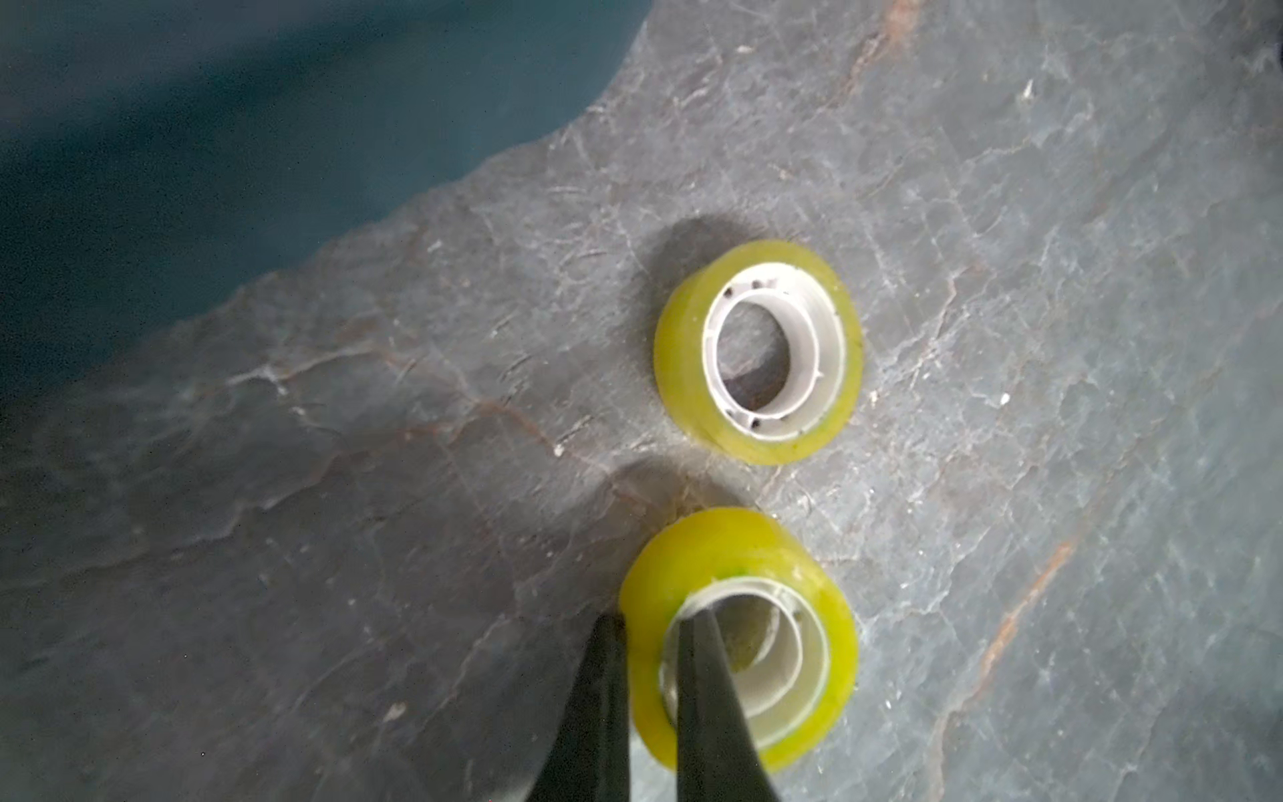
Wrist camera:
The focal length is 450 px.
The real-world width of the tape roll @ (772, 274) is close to 1.9 inches.
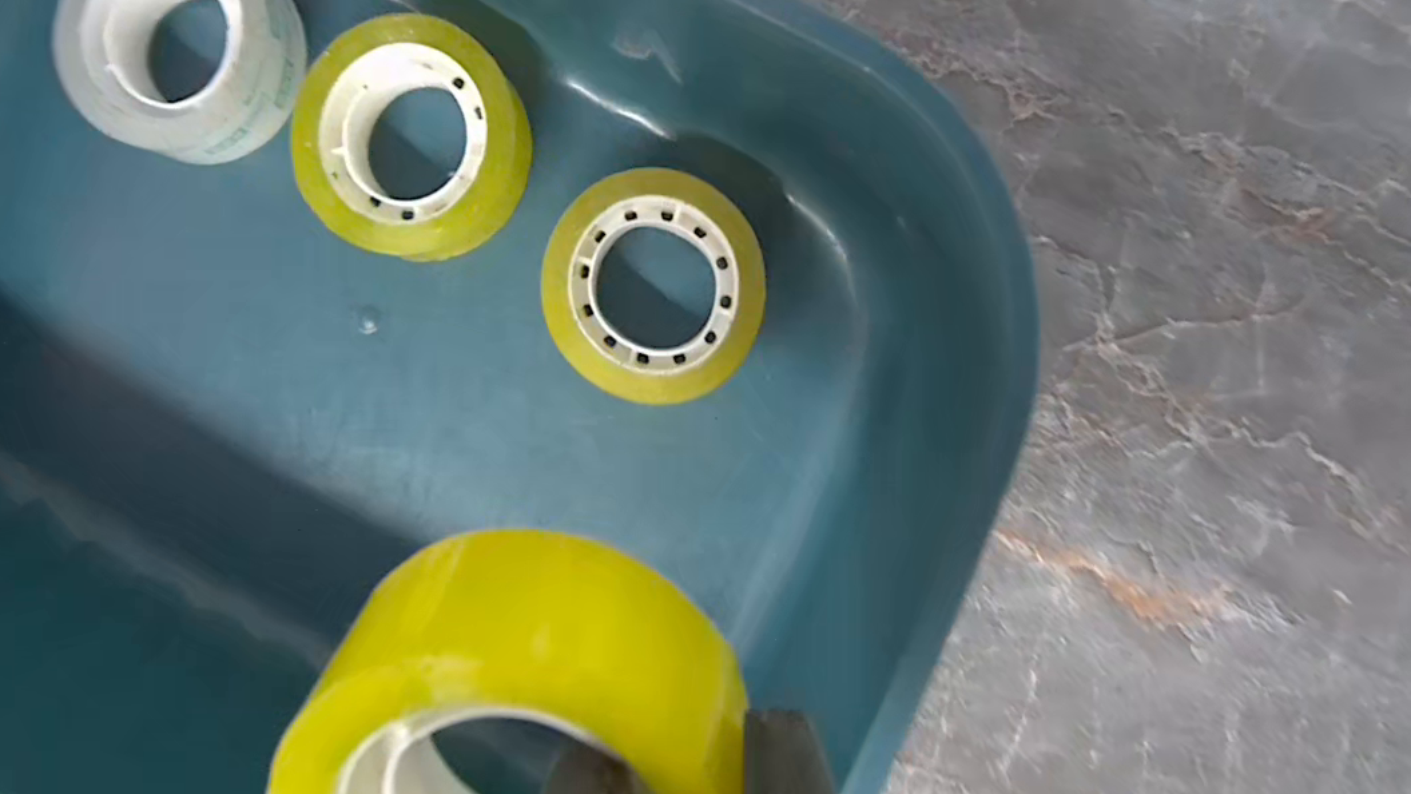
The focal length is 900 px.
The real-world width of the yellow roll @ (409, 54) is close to 2.0 inches.
